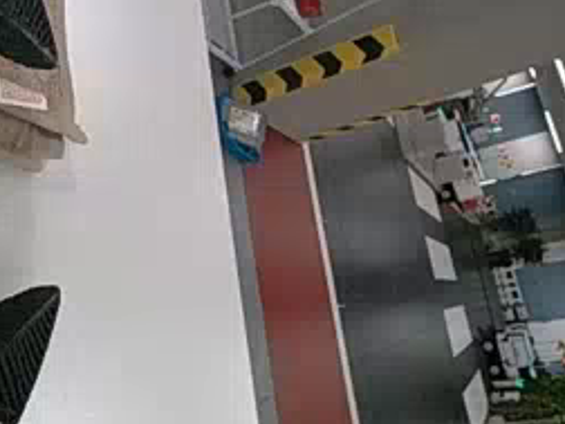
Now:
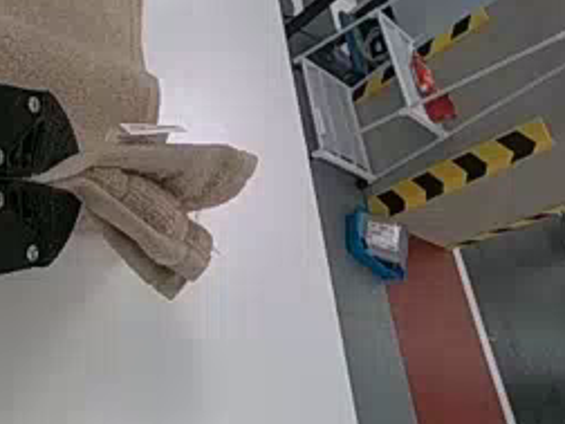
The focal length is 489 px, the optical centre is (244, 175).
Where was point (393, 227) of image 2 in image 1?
[254, 114]
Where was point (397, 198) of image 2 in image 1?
[260, 88]
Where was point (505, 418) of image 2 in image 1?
[327, 283]
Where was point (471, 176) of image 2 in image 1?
[328, 72]
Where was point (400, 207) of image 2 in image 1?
[261, 97]
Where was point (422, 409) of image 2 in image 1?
[263, 273]
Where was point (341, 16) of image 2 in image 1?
out of view
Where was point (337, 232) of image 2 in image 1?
hidden
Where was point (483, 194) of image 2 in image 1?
[335, 91]
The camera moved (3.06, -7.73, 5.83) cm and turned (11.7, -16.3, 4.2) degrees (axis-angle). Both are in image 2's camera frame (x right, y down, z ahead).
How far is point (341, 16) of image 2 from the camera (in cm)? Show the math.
In image 1: out of view, so can't triangulate
Depth by eye ≈ 277.0 cm
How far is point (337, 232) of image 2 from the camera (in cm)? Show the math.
In image 1: hidden, so can't triangulate
Depth by eye ≈ 203.6 cm
